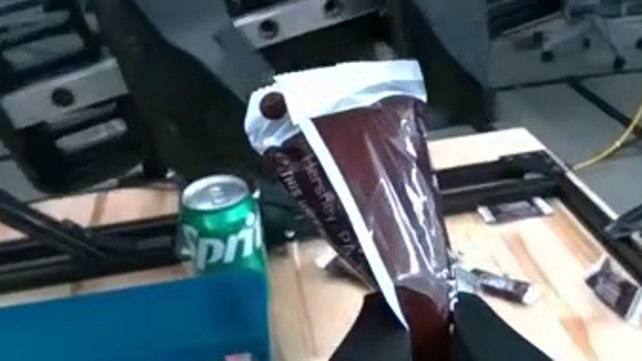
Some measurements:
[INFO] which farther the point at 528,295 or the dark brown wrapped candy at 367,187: The point at 528,295
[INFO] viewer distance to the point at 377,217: 0.097m
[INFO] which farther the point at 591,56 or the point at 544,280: The point at 591,56
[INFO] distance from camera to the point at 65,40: 0.180m
